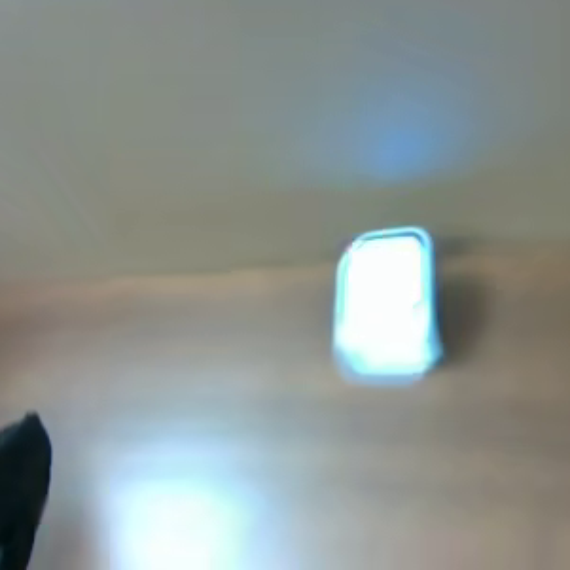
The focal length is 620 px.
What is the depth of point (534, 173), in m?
0.615
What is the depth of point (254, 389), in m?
0.688
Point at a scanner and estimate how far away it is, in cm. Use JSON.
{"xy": [391, 300], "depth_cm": 61.8}
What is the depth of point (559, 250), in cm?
67.7
